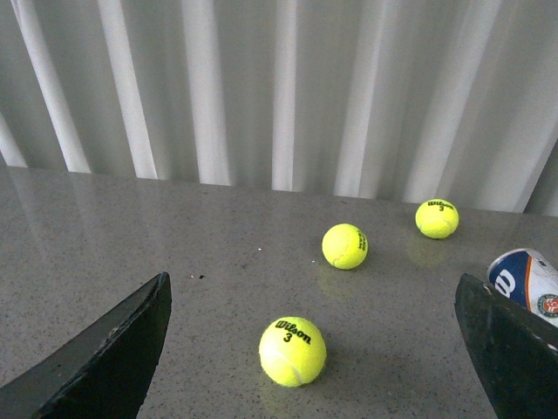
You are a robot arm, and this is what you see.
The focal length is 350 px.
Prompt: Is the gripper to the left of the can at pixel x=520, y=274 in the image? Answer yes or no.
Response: Yes

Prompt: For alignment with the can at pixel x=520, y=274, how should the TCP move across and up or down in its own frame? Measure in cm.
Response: Move 27.4 cm to the right and 19.3 cm down.

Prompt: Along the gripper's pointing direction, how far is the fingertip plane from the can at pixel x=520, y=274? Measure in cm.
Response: The can at pixel x=520, y=274: 23.7 cm.

